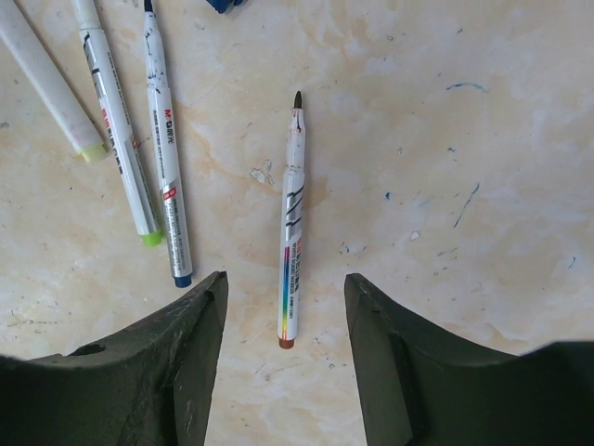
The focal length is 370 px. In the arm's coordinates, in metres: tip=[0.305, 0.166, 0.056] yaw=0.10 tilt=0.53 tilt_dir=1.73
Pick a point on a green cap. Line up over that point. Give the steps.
Green cap: at (94, 152)
Going straight down, the gripper lands at: (291, 244)
Offset right in the image ≈ -0.094 m
Offset up in the image ≈ 0.043 m
Image right, in the arm's axes = (cos(yaw), sin(yaw)) = (cos(0.10), sin(0.10)) = (0.995, 0.100)
Image up, in the arm's axes = (-sin(yaw), cos(yaw)) = (-0.100, 0.995)
Move = offset right × image right + offset up × image up = -0.094 × (0.995, 0.100) + 0.043 × (-0.100, 0.995) = (-0.098, 0.033) m
New position = tip + move = (0.305, 0.166) + (-0.098, 0.033) = (0.207, 0.199) m
Length of the move = √((-0.098)² + 0.033²) = 0.103 m
Lined up before moving (within 0.02 m)? 0.103 ≥ 0.02, so no
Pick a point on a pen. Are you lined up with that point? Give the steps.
Pen: at (293, 178)
Going straight down, the gripper lands at: (291, 244)
Offset right in the image ≈ 0.000 m
Offset up in the image ≈ 0.032 m
Image right, in the arm's axes = (cos(yaw), sin(yaw)) = (cos(0.10), sin(0.10)) = (0.995, 0.100)
Image up, in the arm's axes = (-sin(yaw), cos(yaw)) = (-0.100, 0.995)
Move = offset right × image right + offset up × image up = 0.000 × (0.995, 0.100) + 0.032 × (-0.100, 0.995) = (-0.003, 0.032) m
New position = tip + move = (0.305, 0.166) + (-0.003, 0.032) = (0.302, 0.198) m
Length of the move = √((-0.003)² + 0.032²) = 0.032 m
Lined up (within 0.02 m)? 0.032 ≥ 0.02, so no
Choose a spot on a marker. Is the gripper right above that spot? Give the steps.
Marker: at (96, 46)
Going straight down, the gripper lands at: (291, 244)
Offset right in the image ≈ -0.084 m
Offset up in the image ≈ 0.088 m
Image right, in the arm's axes = (cos(yaw), sin(yaw)) = (cos(0.10), sin(0.10)) = (0.995, 0.100)
Image up, in the arm's axes = (-sin(yaw), cos(yaw)) = (-0.100, 0.995)
Move = offset right × image right + offset up × image up = -0.084 × (0.995, 0.100) + 0.088 × (-0.100, 0.995) = (-0.092, 0.079) m
New position = tip + move = (0.305, 0.166) + (-0.092, 0.079) = (0.213, 0.245) m
Length of the move = √((-0.092)² + 0.079²) = 0.121 m
Lined up (within 0.02 m)? 0.121 ≥ 0.02, so no
